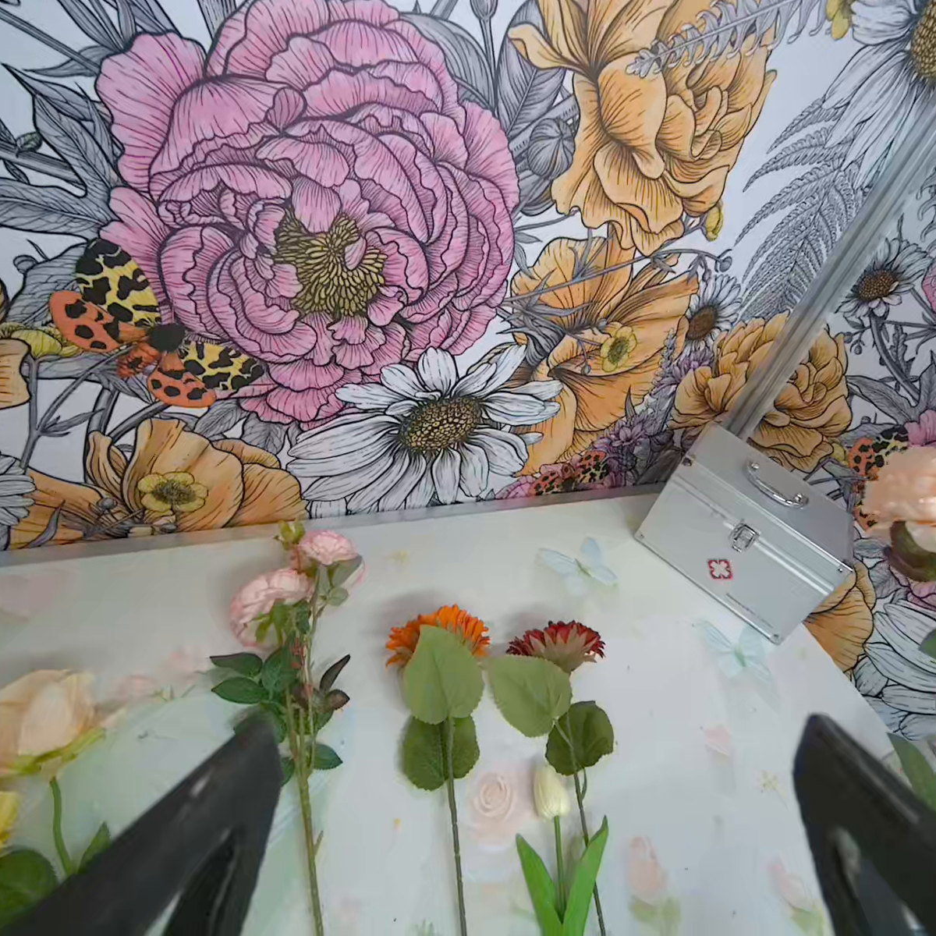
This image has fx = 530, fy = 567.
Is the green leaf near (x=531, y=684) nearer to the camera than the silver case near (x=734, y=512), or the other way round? green leaf
